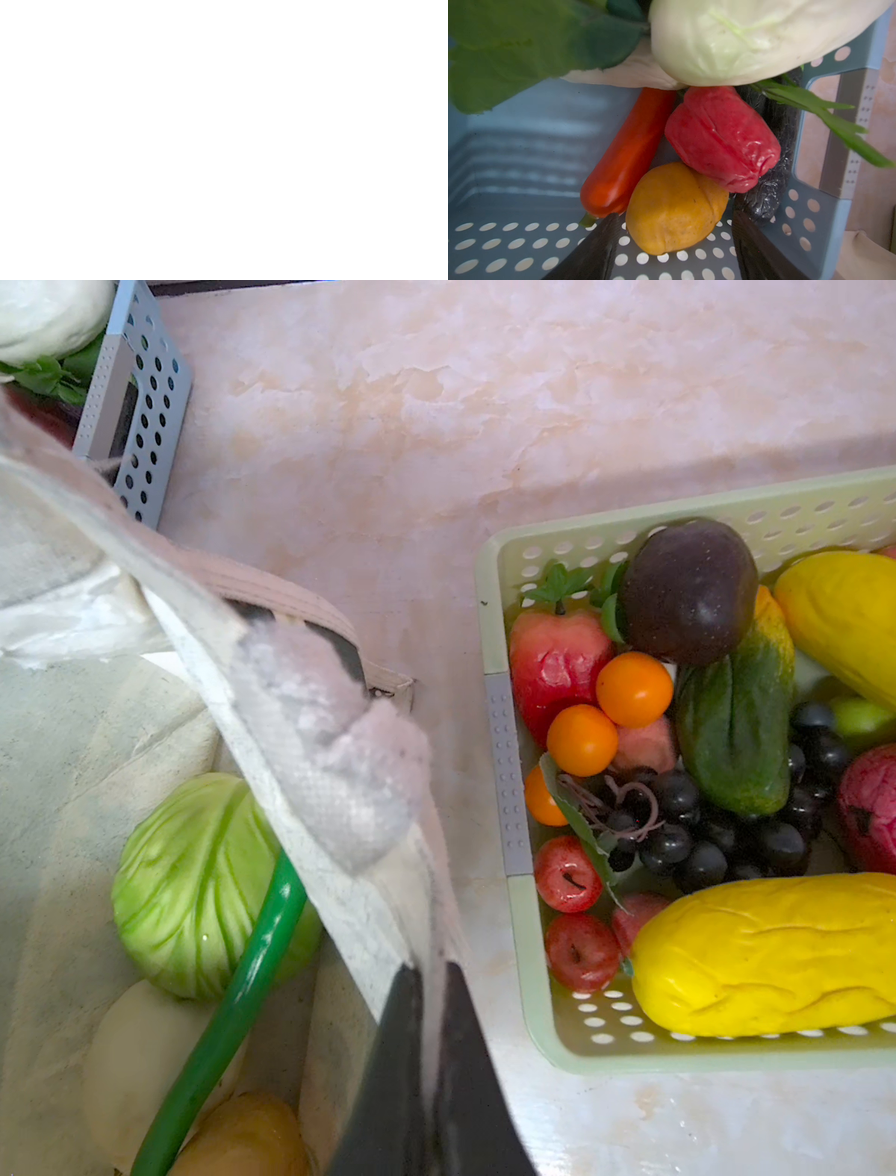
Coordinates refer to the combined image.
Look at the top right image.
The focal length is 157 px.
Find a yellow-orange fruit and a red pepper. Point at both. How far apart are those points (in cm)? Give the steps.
Yellow-orange fruit: at (673, 230), depth ≈ 9.4 cm
Red pepper: at (719, 138), depth ≈ 9.3 cm
Difference in the image plane ≈ 5.9 cm
Depth difference = 9.4 - 9.3 = 0.1 cm
Total distance = √(difference in the image plane² + depth difference²) = √(5.9² + 0.1²) = 5.9 cm
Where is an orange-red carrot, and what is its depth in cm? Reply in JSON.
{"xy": [624, 155], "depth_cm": 12.1}
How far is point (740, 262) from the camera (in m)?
0.088
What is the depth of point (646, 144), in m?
0.124
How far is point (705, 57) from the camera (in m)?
0.061
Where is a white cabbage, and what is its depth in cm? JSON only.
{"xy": [750, 36], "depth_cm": 5.6}
